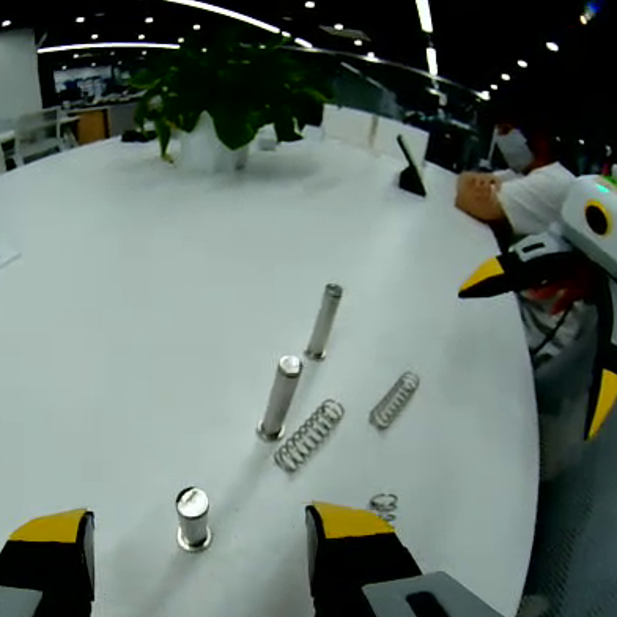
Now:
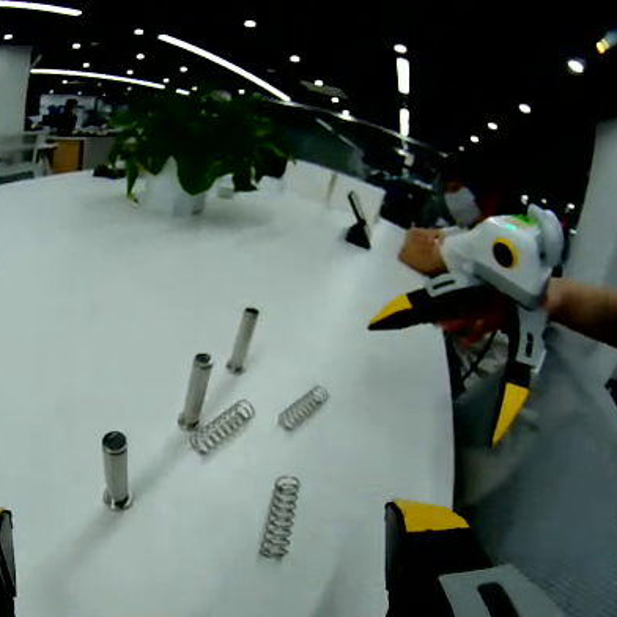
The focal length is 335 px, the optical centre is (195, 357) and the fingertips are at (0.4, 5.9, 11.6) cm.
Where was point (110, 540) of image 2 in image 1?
[191, 585]
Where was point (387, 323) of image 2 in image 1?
[478, 290]
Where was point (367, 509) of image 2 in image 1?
[463, 522]
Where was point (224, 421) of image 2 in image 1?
[311, 429]
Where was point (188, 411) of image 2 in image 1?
[269, 420]
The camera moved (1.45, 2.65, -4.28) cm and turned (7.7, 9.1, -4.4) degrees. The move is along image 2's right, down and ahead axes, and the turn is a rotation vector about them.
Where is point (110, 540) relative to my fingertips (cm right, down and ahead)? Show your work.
Same point in image 1: (191, 585)
Lens distortion: too large to triangulate
Depth: about 15.8 cm
Right of the camera: about -4.6 cm
Down from the camera: about 9.9 cm
Offset = (right, down, depth) - fingertips = (-4.6, 9.9, 15.8) - (0.4, 5.9, 11.6) = (-5.0, 4.0, 4.2) cm
Between the fingers? no
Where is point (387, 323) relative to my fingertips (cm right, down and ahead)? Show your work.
Same point in image 1: (478, 290)
Lens distortion: too large to triangulate
Depth: about 27.9 cm
Right of the camera: about 18.3 cm
Down from the camera: about -3.3 cm
Offset = (right, down, depth) - fingertips = (18.3, -3.3, 27.9) - (0.4, 5.9, 11.6) = (17.9, -9.2, 16.3) cm
Between the fingers? no
